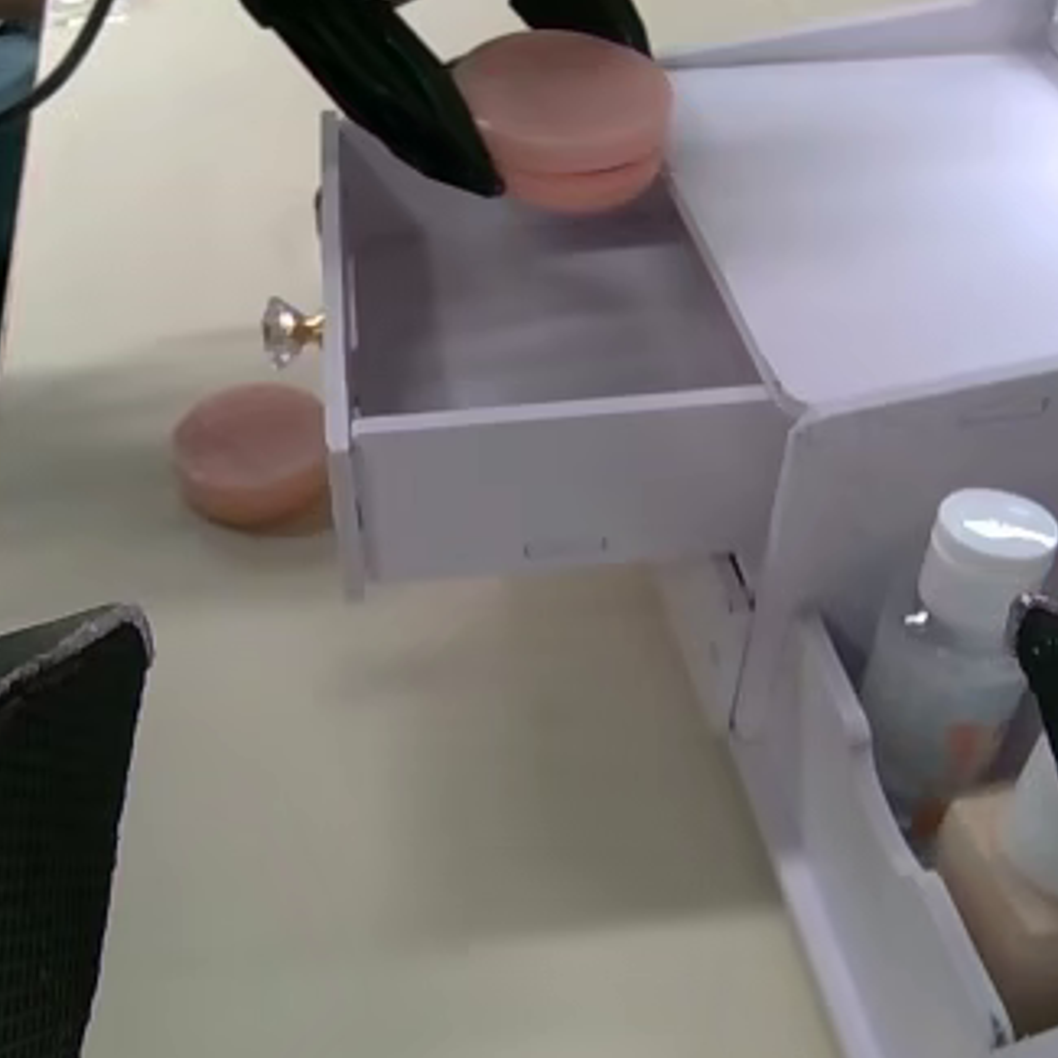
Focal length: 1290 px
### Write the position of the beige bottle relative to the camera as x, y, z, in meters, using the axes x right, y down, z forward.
(0.100, 0.064, 0.234)

